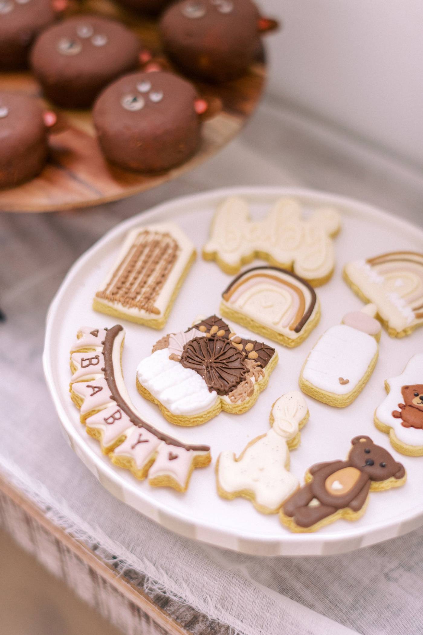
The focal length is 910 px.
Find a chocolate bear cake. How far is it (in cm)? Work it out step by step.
Pixel: (147, 121)
Endpoints: (96, 128), (197, 114)
Size in the image = sqrt((197 - 96)**2 + (128 - 114)**2) = 102 px
Actual size ~ 6.9 cm
Distance from the camera = focal length * actual size / size in the image = 910 * 6.9 / 102 = 61.6 cm
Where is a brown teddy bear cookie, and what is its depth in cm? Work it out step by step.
Pixel: (341, 486)
Endpoints: (283, 523), (391, 456)
Size in the image = sqrt((391 - 283)**2 + (523 - 456)**2) = 127 px
Actual size ~ 6.9 cm
Distance from the camera = focal length * actual size / size in the image = 910 * 6.9 / 127 = 49.4 cm
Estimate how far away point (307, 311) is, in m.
0.573
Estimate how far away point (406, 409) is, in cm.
52.7
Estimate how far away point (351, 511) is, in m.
0.491
